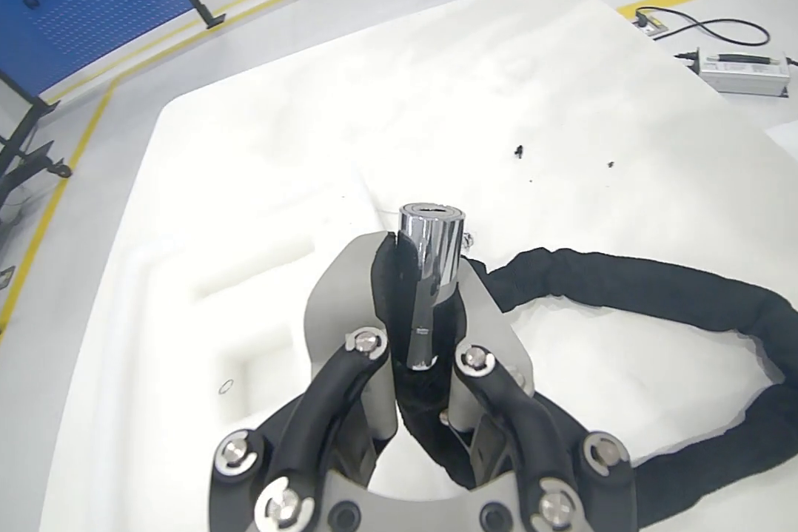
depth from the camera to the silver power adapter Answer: Approximately 38.1 inches.
